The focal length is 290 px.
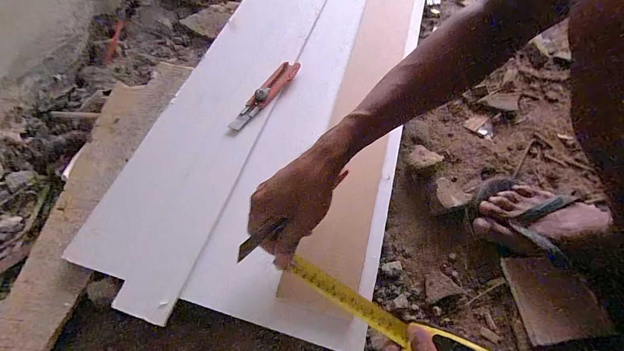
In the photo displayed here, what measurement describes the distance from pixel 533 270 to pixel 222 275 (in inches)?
16.55

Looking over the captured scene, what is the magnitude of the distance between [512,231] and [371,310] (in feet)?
0.758

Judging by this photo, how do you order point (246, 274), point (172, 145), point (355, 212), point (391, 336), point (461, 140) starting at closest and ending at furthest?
1. point (391, 336)
2. point (246, 274)
3. point (355, 212)
4. point (172, 145)
5. point (461, 140)

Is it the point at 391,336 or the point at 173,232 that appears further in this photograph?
the point at 173,232

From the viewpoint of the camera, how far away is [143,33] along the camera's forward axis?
2.028 feet

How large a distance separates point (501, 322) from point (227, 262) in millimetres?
366

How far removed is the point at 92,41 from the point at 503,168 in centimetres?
80.3

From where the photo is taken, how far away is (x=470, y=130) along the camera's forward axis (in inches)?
21.00

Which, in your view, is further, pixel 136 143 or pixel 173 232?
pixel 136 143

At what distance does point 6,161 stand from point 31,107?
97 mm

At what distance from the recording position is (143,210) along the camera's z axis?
0.420 metres

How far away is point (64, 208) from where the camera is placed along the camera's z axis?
430 millimetres

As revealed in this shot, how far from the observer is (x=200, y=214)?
418mm

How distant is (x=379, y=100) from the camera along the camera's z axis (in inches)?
11.86

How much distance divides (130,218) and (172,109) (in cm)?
19.7

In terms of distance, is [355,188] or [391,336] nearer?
[391,336]

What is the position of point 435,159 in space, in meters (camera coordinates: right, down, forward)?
(0.195, -0.025, 0.465)

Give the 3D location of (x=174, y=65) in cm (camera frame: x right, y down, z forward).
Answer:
(-27.4, -21.9, 58.8)

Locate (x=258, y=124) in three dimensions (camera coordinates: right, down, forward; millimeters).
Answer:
(-88, -83, 484)

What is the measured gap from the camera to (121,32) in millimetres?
607

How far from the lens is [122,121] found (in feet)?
1.661

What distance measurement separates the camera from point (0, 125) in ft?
1.532

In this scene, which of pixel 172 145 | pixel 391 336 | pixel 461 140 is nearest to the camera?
pixel 391 336
